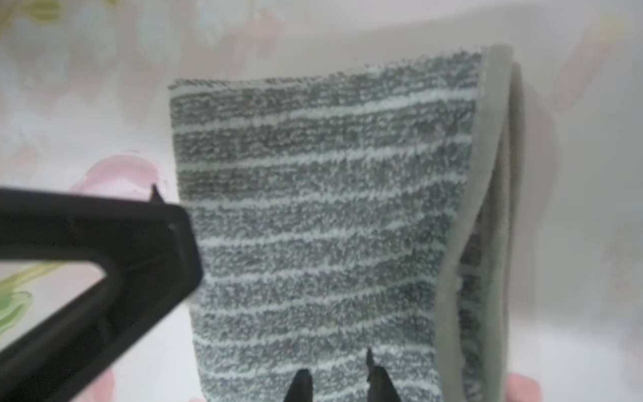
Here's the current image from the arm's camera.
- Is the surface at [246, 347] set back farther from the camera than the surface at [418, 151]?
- Yes.
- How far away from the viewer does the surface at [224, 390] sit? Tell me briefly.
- Measured from the camera, the surface at [224, 390] is 16.5cm away.
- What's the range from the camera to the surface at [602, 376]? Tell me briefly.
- The camera is separated from the surface at [602, 376] by 12.3cm.
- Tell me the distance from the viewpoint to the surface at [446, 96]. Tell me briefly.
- The surface at [446, 96] lies at roughly 11.4cm from the camera.
